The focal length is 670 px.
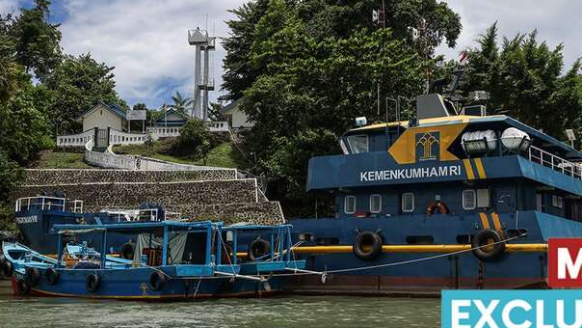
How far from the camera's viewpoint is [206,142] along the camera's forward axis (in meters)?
48.4

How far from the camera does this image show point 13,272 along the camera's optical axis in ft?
68.6

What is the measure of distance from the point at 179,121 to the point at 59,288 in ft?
141

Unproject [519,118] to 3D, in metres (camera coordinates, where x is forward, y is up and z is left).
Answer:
(36.38, 2.50, -12.53)

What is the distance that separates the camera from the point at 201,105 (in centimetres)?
5993

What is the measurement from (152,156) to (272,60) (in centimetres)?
1360

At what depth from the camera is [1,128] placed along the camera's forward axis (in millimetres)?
34281

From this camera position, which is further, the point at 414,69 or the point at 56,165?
the point at 56,165

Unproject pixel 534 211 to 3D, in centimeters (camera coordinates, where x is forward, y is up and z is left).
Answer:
(1721, -123, -629)

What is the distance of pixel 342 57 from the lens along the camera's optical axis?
110 feet

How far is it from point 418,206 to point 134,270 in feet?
27.6

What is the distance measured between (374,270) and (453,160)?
3.87 m

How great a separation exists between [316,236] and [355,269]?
1.87m

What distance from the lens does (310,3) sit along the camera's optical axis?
153ft

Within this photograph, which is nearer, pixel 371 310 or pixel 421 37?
pixel 371 310

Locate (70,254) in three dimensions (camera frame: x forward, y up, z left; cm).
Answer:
(2311, -304, 743)

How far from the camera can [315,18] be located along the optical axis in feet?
143

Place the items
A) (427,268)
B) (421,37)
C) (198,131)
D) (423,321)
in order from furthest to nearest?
(198,131), (421,37), (427,268), (423,321)

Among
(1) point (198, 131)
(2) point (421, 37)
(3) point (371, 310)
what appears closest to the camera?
(3) point (371, 310)

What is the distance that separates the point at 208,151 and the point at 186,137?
2.26 meters

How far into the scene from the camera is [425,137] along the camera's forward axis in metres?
19.8

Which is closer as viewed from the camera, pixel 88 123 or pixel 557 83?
pixel 557 83

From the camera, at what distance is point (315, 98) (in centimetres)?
3464
